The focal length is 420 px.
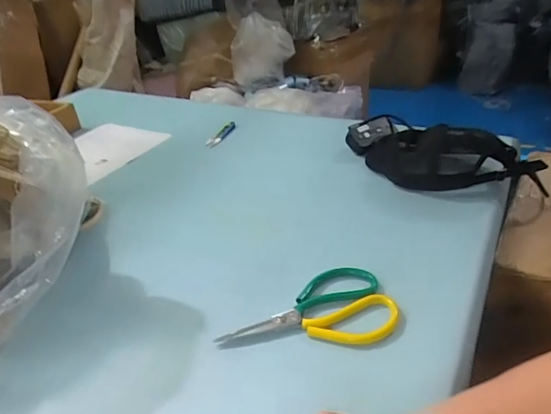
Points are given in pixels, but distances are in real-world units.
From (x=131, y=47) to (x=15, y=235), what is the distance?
5.132ft

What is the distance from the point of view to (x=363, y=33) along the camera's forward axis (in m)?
2.49

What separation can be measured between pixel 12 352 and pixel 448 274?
0.56 meters

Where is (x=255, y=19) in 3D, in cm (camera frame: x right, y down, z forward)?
(-7.6, -73.2, 163.7)

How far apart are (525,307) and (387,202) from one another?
0.782ft

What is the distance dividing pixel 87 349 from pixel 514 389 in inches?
16.31

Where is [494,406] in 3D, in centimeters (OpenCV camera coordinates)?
(16.4, 14.9, 30.8)

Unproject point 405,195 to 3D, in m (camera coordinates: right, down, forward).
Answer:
(0.204, -0.018, 0.655)

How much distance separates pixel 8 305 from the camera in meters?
0.43

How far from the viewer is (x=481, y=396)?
0.32 m

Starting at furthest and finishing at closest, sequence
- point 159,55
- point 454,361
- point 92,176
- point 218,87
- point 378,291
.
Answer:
point 159,55 > point 218,87 > point 92,176 > point 454,361 > point 378,291

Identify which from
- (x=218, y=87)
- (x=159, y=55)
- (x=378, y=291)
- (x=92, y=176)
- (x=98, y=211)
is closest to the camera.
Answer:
(x=378, y=291)

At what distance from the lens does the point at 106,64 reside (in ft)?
5.99

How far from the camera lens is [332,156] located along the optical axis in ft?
2.60

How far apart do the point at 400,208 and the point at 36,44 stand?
1822 mm

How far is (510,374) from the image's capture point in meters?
0.34

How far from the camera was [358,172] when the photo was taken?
2.422ft

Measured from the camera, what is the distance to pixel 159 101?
1.24 metres

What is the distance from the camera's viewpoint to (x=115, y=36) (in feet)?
5.79

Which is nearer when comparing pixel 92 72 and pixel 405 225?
pixel 405 225

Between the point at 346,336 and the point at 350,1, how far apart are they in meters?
2.23

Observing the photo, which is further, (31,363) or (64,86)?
(64,86)

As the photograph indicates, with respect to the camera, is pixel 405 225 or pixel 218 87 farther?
pixel 218 87
